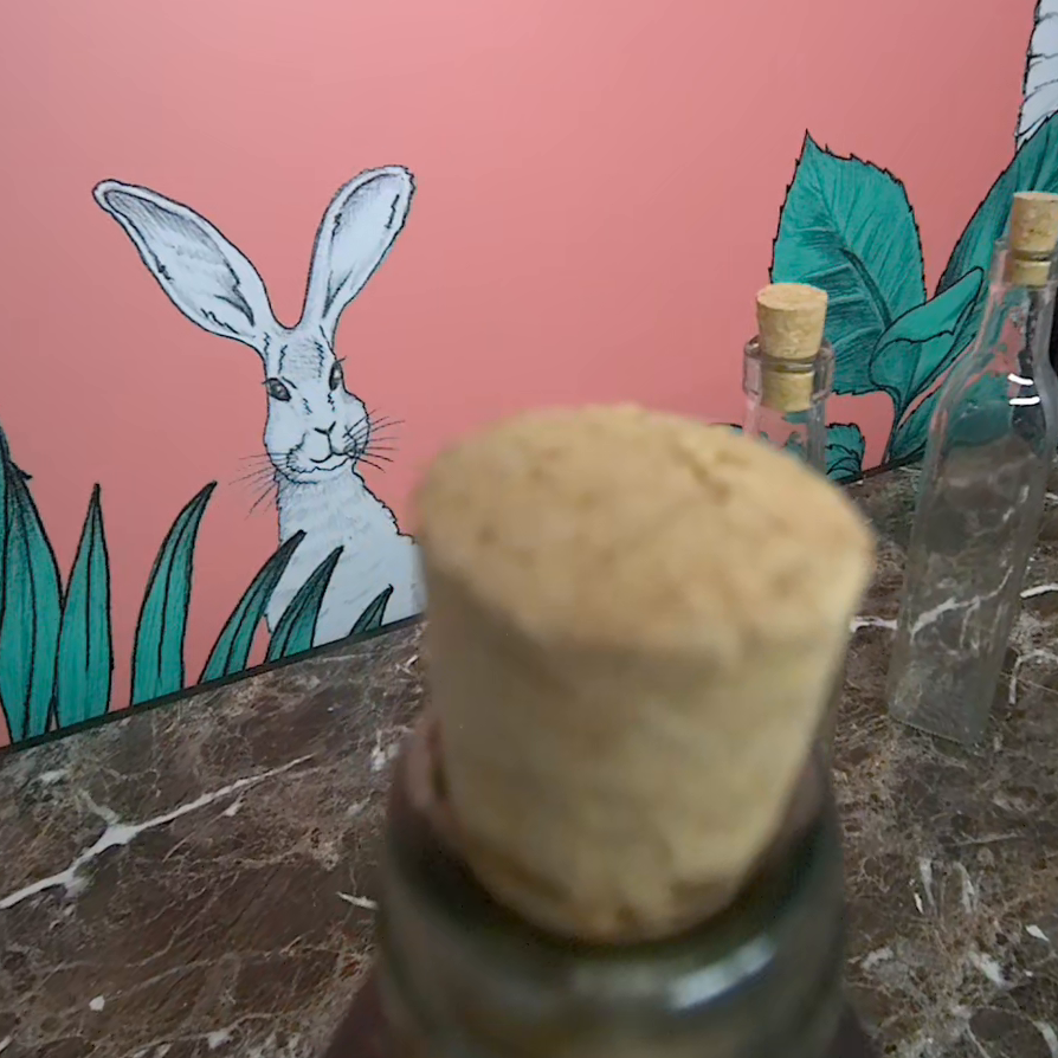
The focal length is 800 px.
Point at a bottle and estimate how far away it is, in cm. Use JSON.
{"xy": [991, 443], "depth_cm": 36.8}
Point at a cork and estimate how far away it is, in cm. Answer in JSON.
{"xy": [794, 304], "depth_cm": 25.8}
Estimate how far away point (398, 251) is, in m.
0.490
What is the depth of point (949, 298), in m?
0.703
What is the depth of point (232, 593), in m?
0.524
